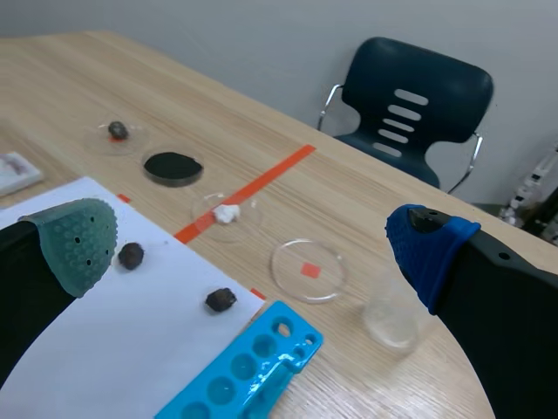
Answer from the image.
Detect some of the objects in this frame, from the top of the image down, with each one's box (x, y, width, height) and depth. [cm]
- dark chair: [317, 38, 176, 155], 115.1 cm
- clear petri dish: [84, 117, 65, 38], 52.3 cm
- dark brown rock: [108, 121, 21, 19], 52.4 cm
- clear petri dish: [141, 144, 63, 44], 50.3 cm
- white paper sheet: [0, 178, 263, 241], 30.2 cm
- clear petri dish: [191, 192, 72, 51], 45.4 cm
- white cotton ball: [213, 204, 27, 20], 43.8 cm
- clear petri dish: [270, 238, 77, 66], 41.2 cm
- dark brown rock: [118, 243, 26, 28], 35.7 cm
- clear plastic cup: [363, 267, 69, 87], 32.7 cm
- dark brown rock: [205, 288, 31, 25], 33.9 cm

